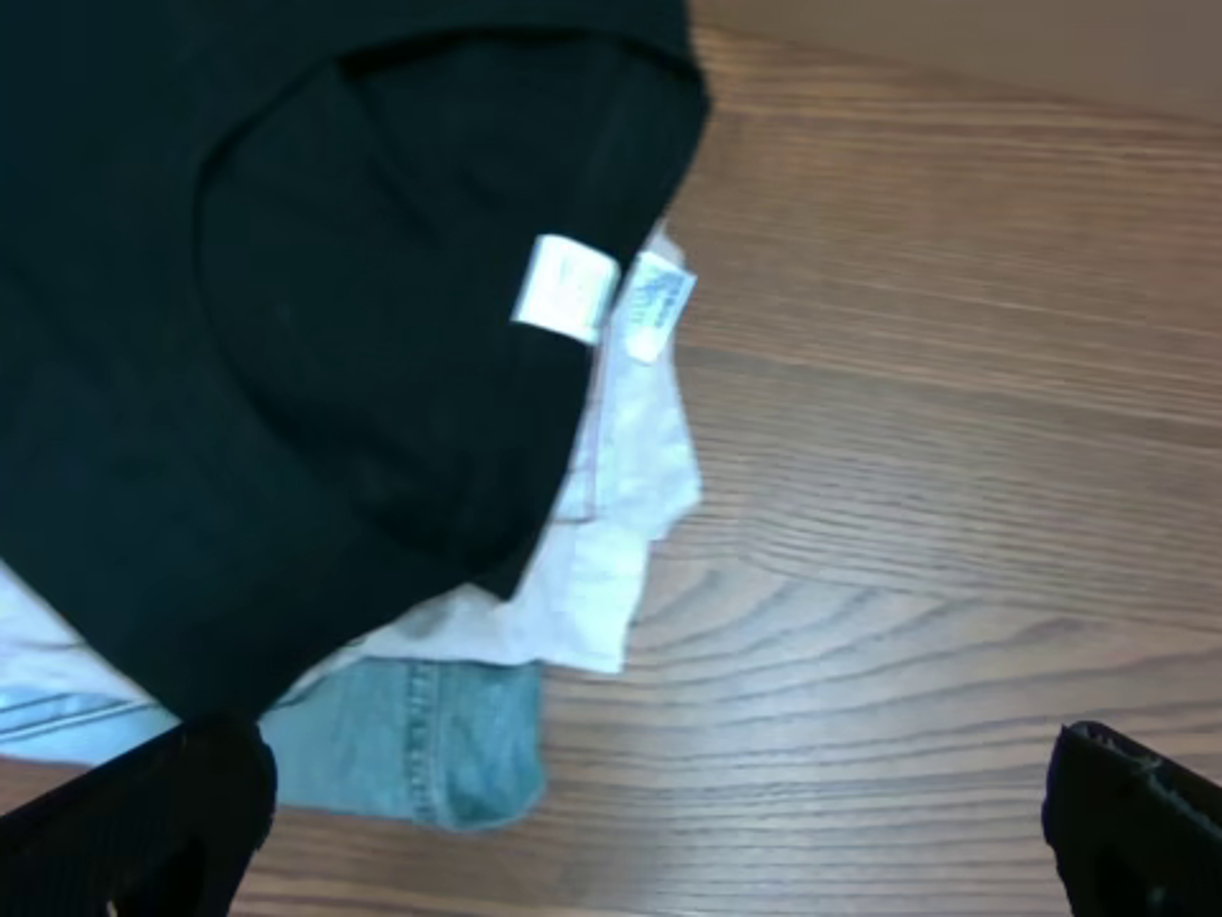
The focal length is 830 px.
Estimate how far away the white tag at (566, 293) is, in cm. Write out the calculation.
True span ≈ 2.5 cm
Edge pixels: (554, 330), (582, 245)
Span in pixels = √((582 − 554)² + (330 − 245)²) = 89 px
Depth = focal length × true span / span in pixels = 830 × 2.5 / 89 = 23.3 cm
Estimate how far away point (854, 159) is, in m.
0.379
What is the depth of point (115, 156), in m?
0.203
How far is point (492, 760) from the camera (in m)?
0.259
